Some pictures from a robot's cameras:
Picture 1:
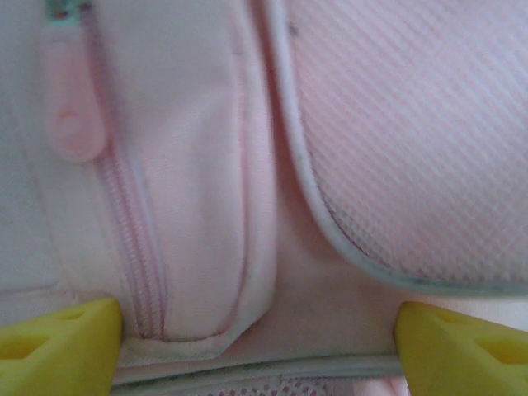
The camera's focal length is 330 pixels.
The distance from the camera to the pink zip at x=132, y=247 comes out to 3.4 inches.
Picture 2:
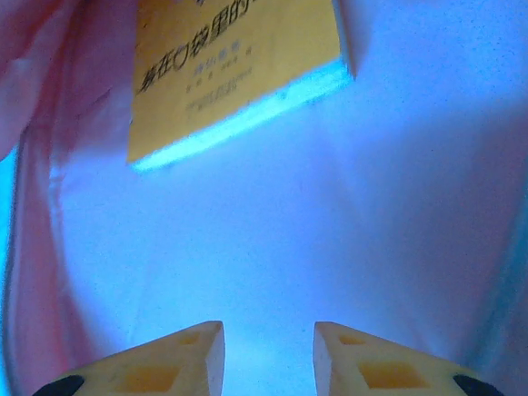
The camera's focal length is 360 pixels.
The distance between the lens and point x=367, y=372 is 2.7 inches.
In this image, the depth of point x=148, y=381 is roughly 2.8 inches.
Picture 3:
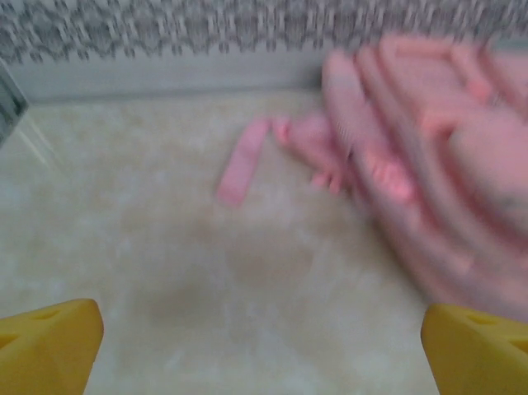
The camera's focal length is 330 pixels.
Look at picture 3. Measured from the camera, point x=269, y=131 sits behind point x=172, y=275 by 4.2 inches.
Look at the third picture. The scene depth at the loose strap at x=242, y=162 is 13.2 inches.
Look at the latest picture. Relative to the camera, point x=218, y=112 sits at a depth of 15.6 inches.
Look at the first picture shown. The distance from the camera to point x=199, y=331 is 3.6 inches.
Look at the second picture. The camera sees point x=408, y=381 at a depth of 2.7 inches.
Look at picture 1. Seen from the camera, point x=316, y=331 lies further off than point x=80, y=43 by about 0.8 inches.
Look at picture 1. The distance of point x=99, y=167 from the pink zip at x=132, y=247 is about 0.9 inches.
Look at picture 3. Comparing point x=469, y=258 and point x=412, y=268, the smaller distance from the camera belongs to point x=469, y=258.
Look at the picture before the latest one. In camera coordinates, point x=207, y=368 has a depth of 2.7 inches.
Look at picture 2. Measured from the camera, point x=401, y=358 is 2.8 inches away.
